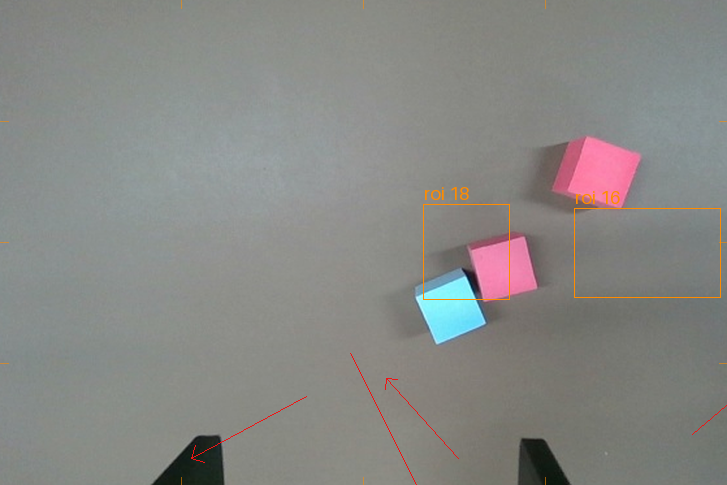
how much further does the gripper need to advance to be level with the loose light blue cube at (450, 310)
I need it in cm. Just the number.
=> 39.3
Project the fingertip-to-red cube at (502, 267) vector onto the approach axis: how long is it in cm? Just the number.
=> 38.9
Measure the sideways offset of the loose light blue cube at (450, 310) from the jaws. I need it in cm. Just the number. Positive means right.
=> +6.3
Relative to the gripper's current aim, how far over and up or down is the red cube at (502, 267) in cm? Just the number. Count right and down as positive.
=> +11.9, -3.9
